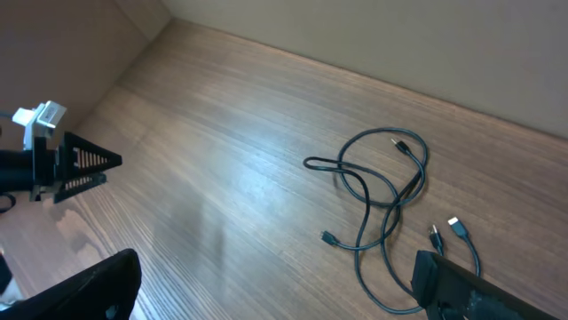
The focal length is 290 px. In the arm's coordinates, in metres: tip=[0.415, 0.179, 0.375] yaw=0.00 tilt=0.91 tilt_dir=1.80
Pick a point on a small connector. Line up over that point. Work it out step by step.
Small connector: at (328, 238)
Where the gripper would land: (354, 292)
Gap right in the image ≈ -0.033 m
Gap up in the image ≈ 0.079 m
Image right, in the arm's axes = (cos(yaw), sin(yaw)) = (cos(0.00), sin(0.00)) = (1.000, 0.000)
Image up, in the arm's axes = (-sin(yaw), cos(yaw)) = (0.000, 1.000)
Move = gap right * image right + gap up * image up = -0.033 * (1.000, 0.000) + 0.079 * (0.000, 1.000) = (-0.033, 0.079) m
Target = tip + move = (0.415, 0.179) + (-0.033, 0.079) = (0.382, 0.258) m
Length of the move = sqrt((-0.033)^2 + 0.079^2) = 0.086 m
Lined up before the move (within 0.02 m)? 0.086 >= 0.02, so no
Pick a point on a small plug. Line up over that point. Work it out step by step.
Small plug: at (437, 241)
Where the gripper would land: (354, 292)
Gap right in the image ≈ 0.125 m
Gap up in the image ≈ 0.067 m
Image right, in the arm's axes = (cos(yaw), sin(yaw)) = (cos(0.00), sin(0.00)) = (1.000, 0.000)
Image up, in the arm's axes = (-sin(yaw), cos(yaw)) = (0.000, 1.000)
Move = gap right * image right + gap up * image up = 0.125 * (1.000, 0.000) + 0.067 * (0.000, 1.000) = (0.125, 0.067) m
Target = tip + move = (0.415, 0.179) + (0.125, 0.067) = (0.540, 0.246) m
Length of the move = sqrt(0.125^2 + 0.067^2) = 0.142 m
Lined up before the move (within 0.02 m)? 0.142 >= 0.02, so no
